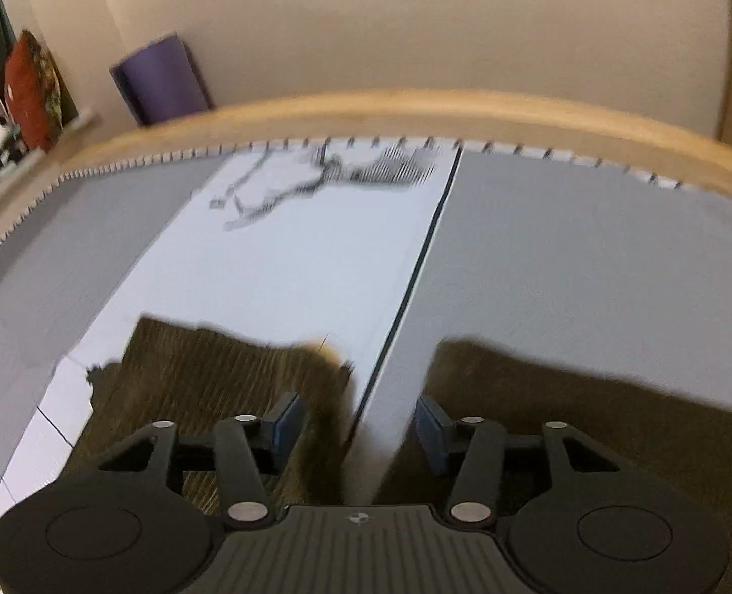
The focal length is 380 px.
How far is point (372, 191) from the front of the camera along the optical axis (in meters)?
0.352

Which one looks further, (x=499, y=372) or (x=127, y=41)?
(x=127, y=41)

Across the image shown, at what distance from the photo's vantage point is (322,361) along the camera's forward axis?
21.8 centimetres

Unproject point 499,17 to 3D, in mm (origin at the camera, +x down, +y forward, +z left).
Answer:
(-520, 528, -246)

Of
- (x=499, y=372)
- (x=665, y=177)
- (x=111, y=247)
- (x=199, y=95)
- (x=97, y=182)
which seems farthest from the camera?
(x=199, y=95)

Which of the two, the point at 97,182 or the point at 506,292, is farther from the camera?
the point at 97,182

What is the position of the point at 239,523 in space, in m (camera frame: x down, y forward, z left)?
(0.037, 0.052, 0.021)

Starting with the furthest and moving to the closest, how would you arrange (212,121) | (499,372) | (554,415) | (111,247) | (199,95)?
(199,95) → (212,121) → (111,247) → (499,372) → (554,415)

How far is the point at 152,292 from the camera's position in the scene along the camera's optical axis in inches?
12.56

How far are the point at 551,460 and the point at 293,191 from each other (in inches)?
14.29

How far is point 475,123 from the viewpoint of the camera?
367mm

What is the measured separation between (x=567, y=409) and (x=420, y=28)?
0.722m

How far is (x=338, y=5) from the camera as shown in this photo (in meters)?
0.594

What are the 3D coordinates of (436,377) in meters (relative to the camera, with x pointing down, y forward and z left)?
(0.044, 0.202, -0.038)

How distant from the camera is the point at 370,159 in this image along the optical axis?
39.3cm

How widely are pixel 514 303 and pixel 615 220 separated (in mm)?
142

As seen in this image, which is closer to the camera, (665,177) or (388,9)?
(665,177)

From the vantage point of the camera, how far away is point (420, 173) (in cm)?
35.9

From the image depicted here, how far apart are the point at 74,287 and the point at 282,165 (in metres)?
0.305

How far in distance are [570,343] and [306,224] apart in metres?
0.239

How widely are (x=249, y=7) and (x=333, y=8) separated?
198 mm

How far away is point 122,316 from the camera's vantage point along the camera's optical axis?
30.6cm

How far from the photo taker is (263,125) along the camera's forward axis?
0.470 m
